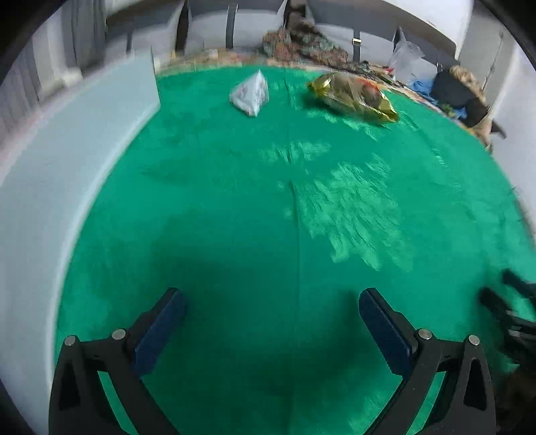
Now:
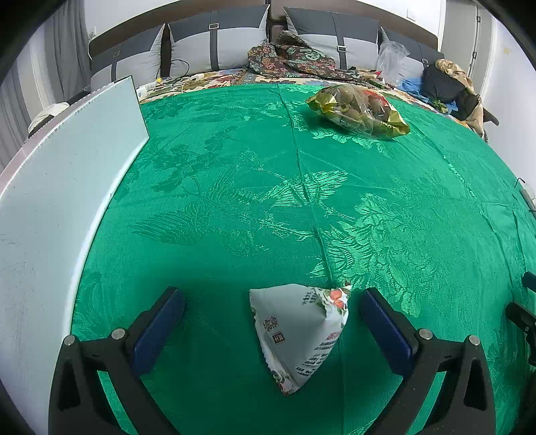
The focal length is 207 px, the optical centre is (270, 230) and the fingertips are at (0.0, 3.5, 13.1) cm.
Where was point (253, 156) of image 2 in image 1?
[249, 128]
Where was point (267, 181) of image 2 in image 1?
[258, 149]
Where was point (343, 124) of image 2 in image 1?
[335, 107]
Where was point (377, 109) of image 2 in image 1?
[369, 97]
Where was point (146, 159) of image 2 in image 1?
[155, 125]
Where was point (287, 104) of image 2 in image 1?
[289, 86]
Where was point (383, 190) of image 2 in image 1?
[364, 168]
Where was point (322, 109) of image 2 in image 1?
[316, 92]
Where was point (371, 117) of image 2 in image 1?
[362, 103]
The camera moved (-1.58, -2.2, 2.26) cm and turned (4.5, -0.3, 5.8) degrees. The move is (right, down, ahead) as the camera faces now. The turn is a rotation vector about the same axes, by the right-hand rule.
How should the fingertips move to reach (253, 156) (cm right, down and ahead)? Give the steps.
Match in image 1: (249, 128)
Lens distortion: too large to triangulate
Depth by eye ≈ 18.7 cm
Right of the camera ≈ -1.7 cm
Down from the camera ≈ -7.0 cm
Offset = (right, down, depth) - fingertips = (-1.7, -7.0, 18.7) - (0.0, 3.5, 13.1) = (-1.7, -10.5, 5.6) cm
Is that point where the fingertips would close? no
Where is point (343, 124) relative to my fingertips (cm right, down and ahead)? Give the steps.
Match in image 1: (335, 107)
Lens distortion: significant, but it mostly cancels in the depth
Without the rotation = (335, 107) rotated by (-4.5, 0.3, -5.8) degrees = (322, 122)
Parallax in x = 322 - 343 = -21 px
Pixels from centre = 322 - 270 = 52 px
Depth = (focal length × move right - pixels from centre × move ahead) / parallax = (207 × (-1.58) - 52 × 2.26) / (-21) = (-327.06 - 117.52) / (-21) = -444.58 / (-21) = 21.2 cm
Right of the camera ≈ 8.7 cm
Down from the camera ≈ -12.6 cm
Offset = (right, down, depth) - fingertips = (8.7, -12.6, 21.2) - (0.0, 3.5, 13.1) = (8.7, -16.1, 8.1) cm
Is that point where the fingertips would close? no
